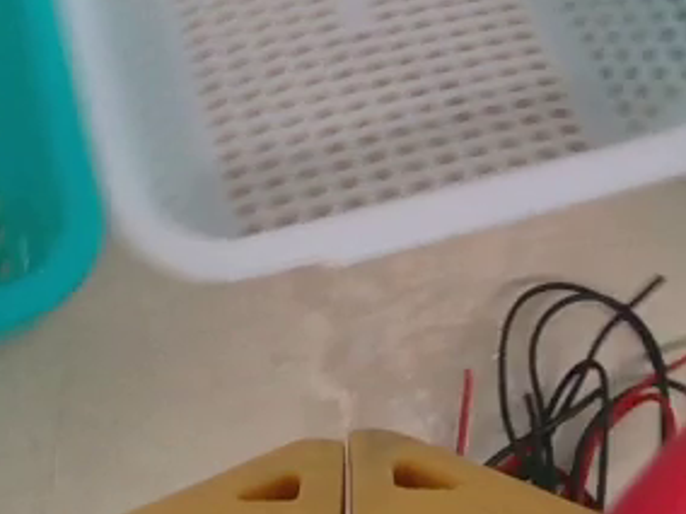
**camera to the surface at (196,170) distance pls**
417 mm

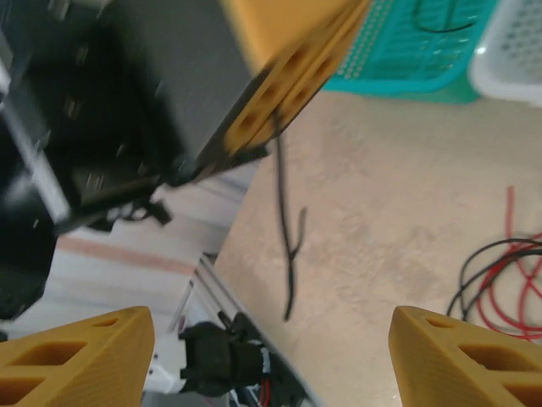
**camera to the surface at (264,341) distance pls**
536 mm

